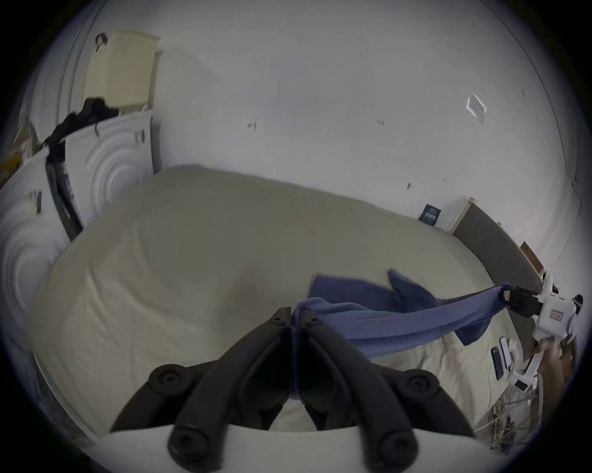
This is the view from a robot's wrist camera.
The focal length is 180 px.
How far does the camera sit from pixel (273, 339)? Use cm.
7.7cm
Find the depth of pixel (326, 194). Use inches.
35.9in
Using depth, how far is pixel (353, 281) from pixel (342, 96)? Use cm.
83.7cm
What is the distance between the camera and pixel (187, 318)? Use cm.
26.3cm
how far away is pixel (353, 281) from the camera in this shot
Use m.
0.423m
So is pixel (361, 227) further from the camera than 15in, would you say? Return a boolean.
True
